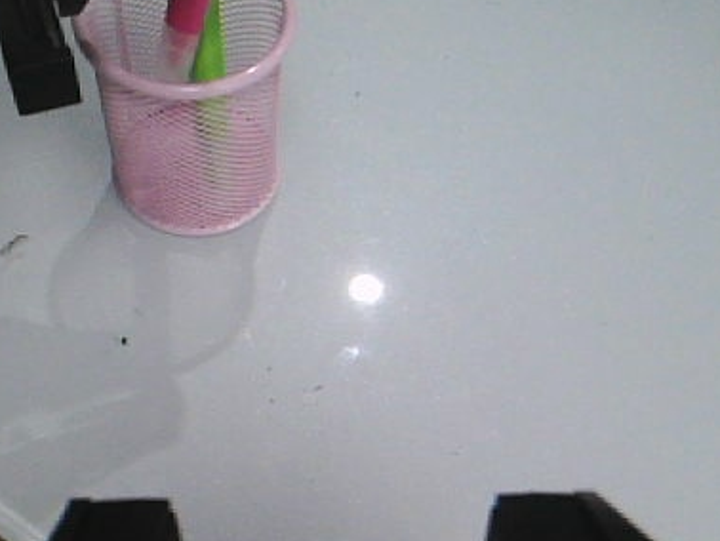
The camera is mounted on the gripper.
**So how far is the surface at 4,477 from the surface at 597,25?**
Around 39.7 centimeters, point to point.

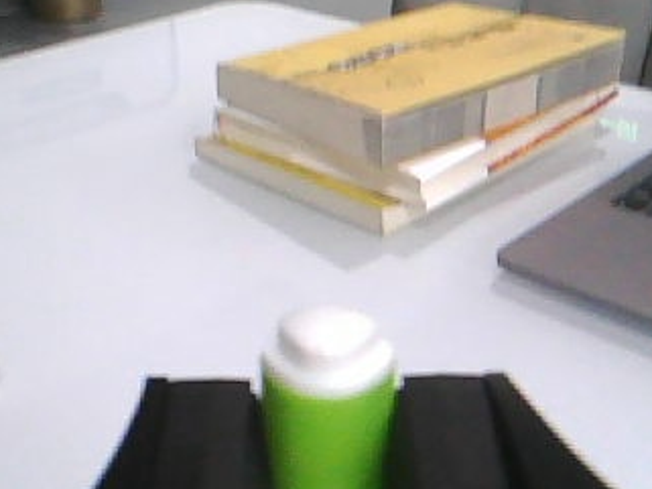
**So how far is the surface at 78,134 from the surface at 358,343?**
Around 56.7 centimeters, point to point.

